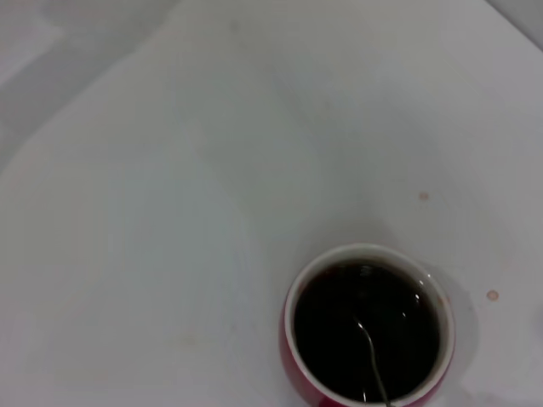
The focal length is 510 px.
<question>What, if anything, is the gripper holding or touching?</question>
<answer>No gripper is visible in the photo, and nothing is seen being held.</answer>
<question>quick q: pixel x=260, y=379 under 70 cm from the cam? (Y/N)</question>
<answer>Y.</answer>
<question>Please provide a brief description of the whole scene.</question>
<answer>A reddish-pink cup with a pale rim stands on a plain white surface and contains a dark liquid. A thin, light-coloured line is visible across the liquid towards the rim. A few small brownish spots mark the surface to the right of the cup.</answer>
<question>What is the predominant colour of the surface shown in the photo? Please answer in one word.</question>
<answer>White</answer>
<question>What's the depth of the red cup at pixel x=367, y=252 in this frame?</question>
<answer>29.9 cm.</answer>
